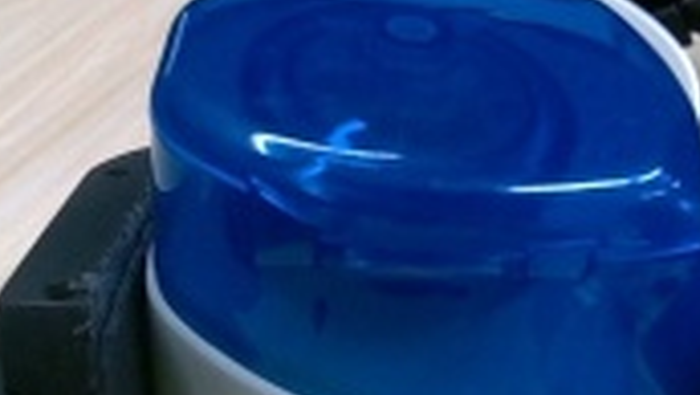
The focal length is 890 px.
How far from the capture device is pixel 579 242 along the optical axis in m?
0.071

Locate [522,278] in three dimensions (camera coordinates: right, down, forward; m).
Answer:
(0.014, 0.006, 0.071)

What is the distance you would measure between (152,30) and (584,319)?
399mm

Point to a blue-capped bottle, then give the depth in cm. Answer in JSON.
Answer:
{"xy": [425, 274], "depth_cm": 7.0}

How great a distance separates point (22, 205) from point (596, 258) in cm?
30.9

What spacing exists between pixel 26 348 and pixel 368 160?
3.1 cm

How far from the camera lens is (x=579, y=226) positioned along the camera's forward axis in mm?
70

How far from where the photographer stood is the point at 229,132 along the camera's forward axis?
0.074 meters

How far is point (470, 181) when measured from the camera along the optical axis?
6.9 centimetres

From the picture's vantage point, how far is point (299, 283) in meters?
0.072

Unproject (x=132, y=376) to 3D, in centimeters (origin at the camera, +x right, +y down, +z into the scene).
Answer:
(-2.0, 1.6, 8.2)

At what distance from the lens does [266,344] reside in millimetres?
74

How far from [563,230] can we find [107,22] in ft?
1.339

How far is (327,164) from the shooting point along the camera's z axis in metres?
0.070

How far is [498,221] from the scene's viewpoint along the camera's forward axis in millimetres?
69
